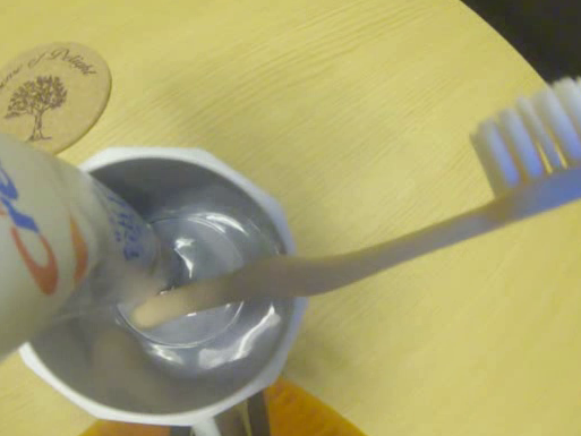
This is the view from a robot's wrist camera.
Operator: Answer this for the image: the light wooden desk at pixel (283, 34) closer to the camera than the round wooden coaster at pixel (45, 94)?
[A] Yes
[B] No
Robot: B
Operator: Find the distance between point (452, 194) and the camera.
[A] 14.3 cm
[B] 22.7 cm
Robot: B
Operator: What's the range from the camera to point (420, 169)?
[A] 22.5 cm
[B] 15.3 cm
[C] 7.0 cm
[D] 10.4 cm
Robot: A
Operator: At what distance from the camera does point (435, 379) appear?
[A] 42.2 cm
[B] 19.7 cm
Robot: B
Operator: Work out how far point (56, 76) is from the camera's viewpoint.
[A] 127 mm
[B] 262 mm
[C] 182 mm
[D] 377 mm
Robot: C
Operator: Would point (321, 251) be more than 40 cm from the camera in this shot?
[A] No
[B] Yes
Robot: A
